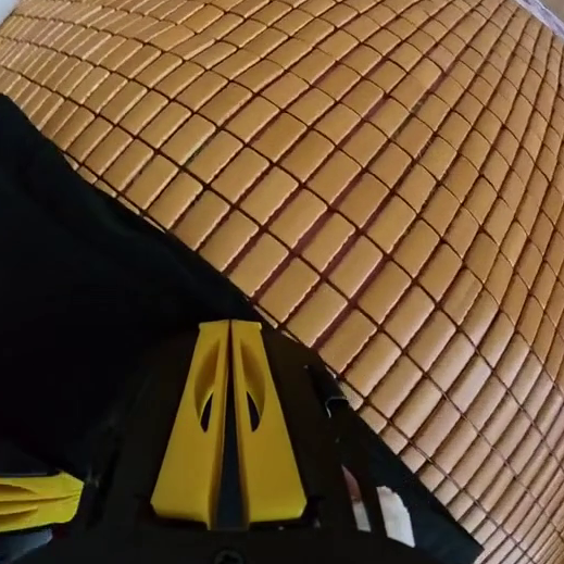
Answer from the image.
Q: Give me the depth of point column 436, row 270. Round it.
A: It's about 22 cm away.
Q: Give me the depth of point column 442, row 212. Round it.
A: It's about 23 cm away.
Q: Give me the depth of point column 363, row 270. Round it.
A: It's about 21 cm away.
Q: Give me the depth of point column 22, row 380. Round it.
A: It's about 15 cm away.
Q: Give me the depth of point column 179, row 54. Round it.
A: It's about 23 cm away.
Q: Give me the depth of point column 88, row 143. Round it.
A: It's about 21 cm away.
